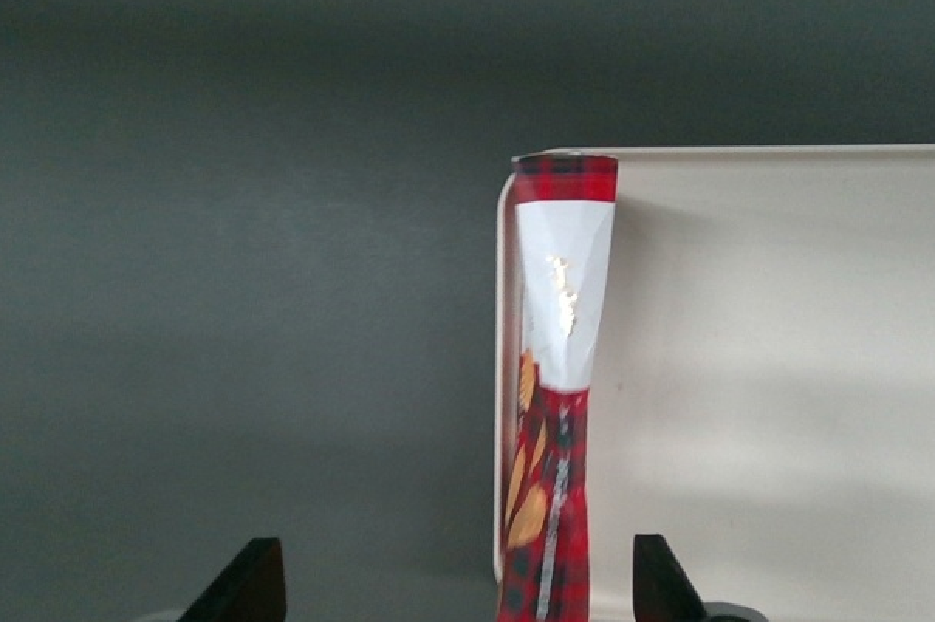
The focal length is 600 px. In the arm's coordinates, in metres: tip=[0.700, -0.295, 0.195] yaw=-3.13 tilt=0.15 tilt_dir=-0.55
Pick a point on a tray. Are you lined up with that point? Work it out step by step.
Tray: pixel (791, 389)
Where the gripper would land: (517, 413)
Error right in the picture ≈ 0.150 m
Error up in the picture ≈ 0.015 m
Picture right, in the arm's axes = (cos(yaw), sin(yaw)) = (cos(-3.13), sin(-3.13)) = (-1.000, -0.012)
Picture up, in the arm's axes = (-sin(yaw), cos(yaw)) = (0.012, -1.000)
Move = error right × picture right + error up × picture up = 0.150 × (-1.000, -0.012) + 0.015 × (0.012, -1.000) = (-0.150, -0.017) m
Goal = tip + move = (0.700, -0.295) + (-0.150, -0.017) = (0.550, -0.312) m
Distance to move = √((-0.150)² + (-0.017)²) = 0.151 m
Lined up (within 0.02 m)? 0.151 ≥ 0.02, so no
